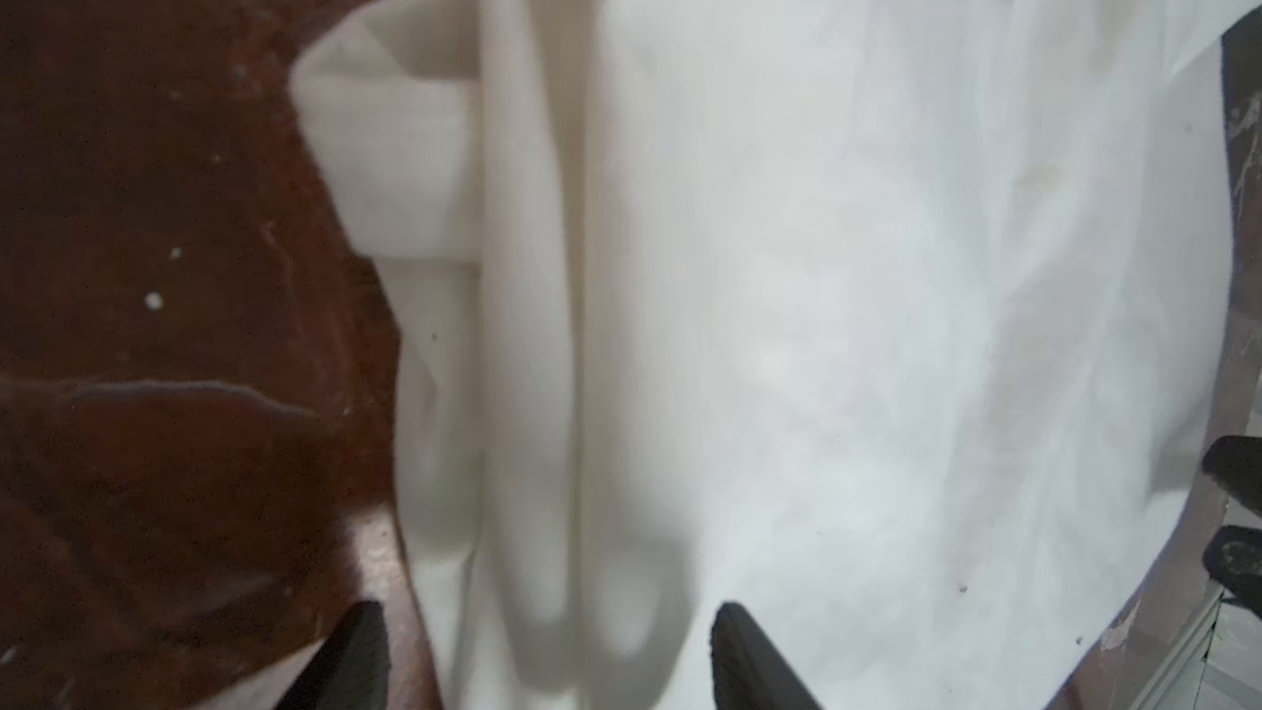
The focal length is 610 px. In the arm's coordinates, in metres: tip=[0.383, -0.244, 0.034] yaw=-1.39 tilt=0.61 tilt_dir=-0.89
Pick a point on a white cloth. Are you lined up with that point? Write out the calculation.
White cloth: pixel (773, 167)
Where the gripper would land if lowered vertically: (552, 645)
Offset right in the image ~ 0.031 m
Offset up in the image ~ 0.068 m
Image right, in the arm's axes = (cos(yaw), sin(yaw)) = (cos(-1.39), sin(-1.39)) = (0.180, -0.984)
Image up, in the arm's axes = (-sin(yaw), cos(yaw)) = (0.984, 0.180)
Move = offset right * image right + offset up * image up = 0.031 * (0.180, -0.984) + 0.068 * (0.984, 0.180) = (0.072, -0.018) m
Goal = tip + move = (0.383, -0.244) + (0.072, -0.018) = (0.455, -0.262) m
Distance to move = sqrt(0.072**2 + (-0.018)**2) = 0.074 m
Lined up (within 0.02 m)? 0.074 >= 0.02, so no
